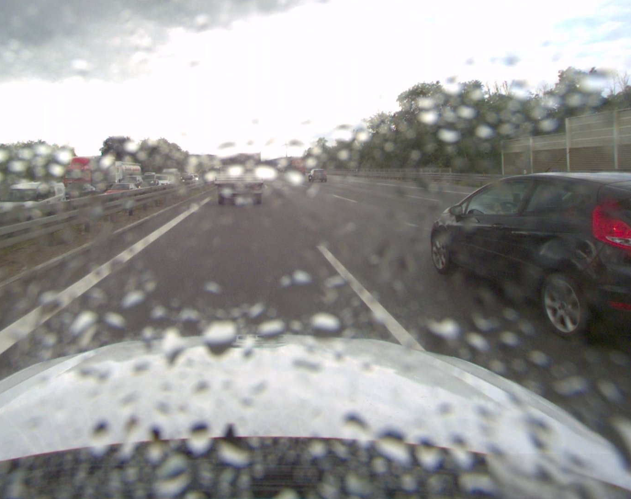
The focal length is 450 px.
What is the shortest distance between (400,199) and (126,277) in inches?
684

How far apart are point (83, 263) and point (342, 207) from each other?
11.8 meters

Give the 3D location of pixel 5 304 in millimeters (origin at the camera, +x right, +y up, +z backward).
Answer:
(-3628, -667, -4884)

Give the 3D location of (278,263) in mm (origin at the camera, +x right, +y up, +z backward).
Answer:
(-638, -219, -7244)

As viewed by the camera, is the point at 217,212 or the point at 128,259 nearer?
the point at 128,259

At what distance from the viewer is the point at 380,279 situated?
6.33m

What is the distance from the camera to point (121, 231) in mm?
10379

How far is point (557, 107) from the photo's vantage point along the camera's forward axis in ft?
234

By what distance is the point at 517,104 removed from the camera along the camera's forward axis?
230ft

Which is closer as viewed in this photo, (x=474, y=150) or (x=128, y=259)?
(x=128, y=259)

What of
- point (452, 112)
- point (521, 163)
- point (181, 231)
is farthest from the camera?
point (452, 112)

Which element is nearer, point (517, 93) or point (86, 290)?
point (86, 290)

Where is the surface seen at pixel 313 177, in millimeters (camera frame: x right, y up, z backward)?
(-466, 8366, -52266)

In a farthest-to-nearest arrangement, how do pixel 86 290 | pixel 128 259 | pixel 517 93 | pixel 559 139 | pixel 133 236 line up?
pixel 517 93, pixel 559 139, pixel 133 236, pixel 128 259, pixel 86 290

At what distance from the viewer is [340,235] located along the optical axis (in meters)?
10.2

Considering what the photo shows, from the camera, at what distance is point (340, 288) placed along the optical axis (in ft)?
19.4

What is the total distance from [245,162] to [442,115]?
63.3 meters

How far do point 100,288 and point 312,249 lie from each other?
4.04 metres

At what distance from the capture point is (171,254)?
788cm

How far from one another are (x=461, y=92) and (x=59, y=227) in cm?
8427

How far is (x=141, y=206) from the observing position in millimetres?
16829

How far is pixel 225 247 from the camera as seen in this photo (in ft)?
28.2

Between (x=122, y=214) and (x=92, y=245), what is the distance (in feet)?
22.6
